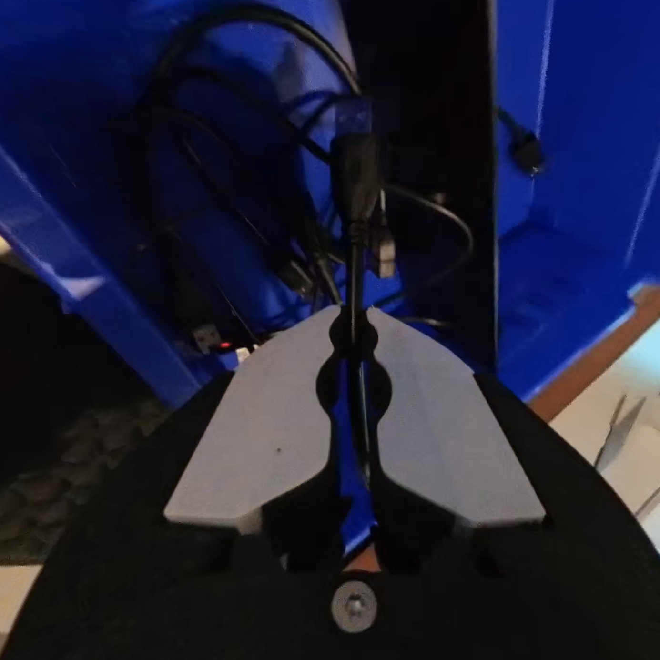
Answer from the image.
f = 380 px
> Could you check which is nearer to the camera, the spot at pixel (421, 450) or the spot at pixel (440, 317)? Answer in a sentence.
The nearer to the camera, of the spot at pixel (421, 450) and the spot at pixel (440, 317), is the spot at pixel (421, 450).
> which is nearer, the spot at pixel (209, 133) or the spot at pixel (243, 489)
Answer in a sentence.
Checking the spot at pixel (209, 133) against the spot at pixel (243, 489), the one with less depth is the spot at pixel (243, 489).
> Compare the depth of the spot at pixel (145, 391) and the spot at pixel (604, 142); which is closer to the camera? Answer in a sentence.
Between the spot at pixel (145, 391) and the spot at pixel (604, 142), the lens is nearest to the spot at pixel (145, 391).
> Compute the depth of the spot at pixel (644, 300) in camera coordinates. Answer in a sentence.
The estimated depth of the spot at pixel (644, 300) from the camera is 45.8 centimeters.
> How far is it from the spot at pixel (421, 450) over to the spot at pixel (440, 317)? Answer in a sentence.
The 3D distance between the spot at pixel (421, 450) and the spot at pixel (440, 317) comes to 17.1 centimeters.
